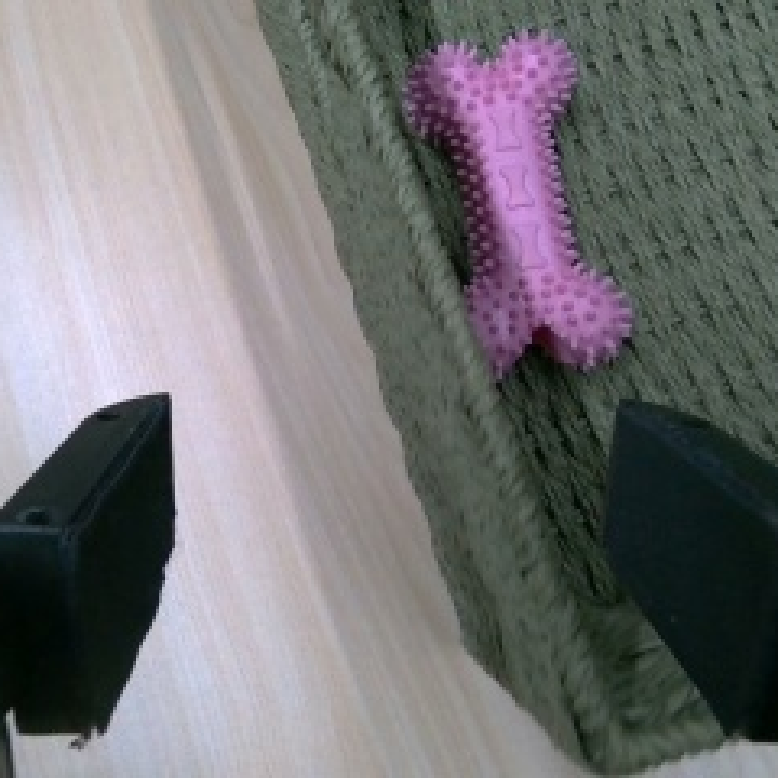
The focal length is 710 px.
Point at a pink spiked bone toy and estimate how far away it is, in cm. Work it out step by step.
Location: (484, 108)
Edge pixels: (485, 67), (550, 351)
Size in the image = sqrt((550 - 485)**2 + (351 - 67)**2) = 291 px
Real size ~ 9.7 cm
Distance from the camera = focal length * real size / size in the image = 710 * 9.7 / 291 = 23.7 cm
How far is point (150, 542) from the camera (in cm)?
9.0
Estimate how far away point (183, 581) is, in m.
0.241
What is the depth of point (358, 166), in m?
0.167
